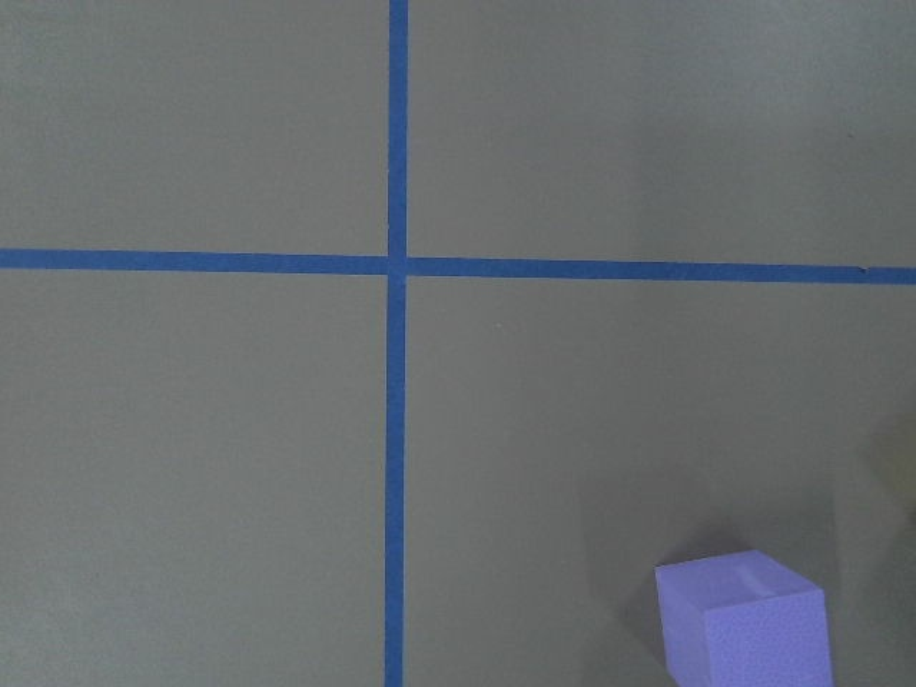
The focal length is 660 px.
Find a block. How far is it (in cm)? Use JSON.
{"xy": [742, 619], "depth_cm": 31.4}
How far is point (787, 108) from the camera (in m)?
0.375
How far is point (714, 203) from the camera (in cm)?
37.1
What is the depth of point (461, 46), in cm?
35.7
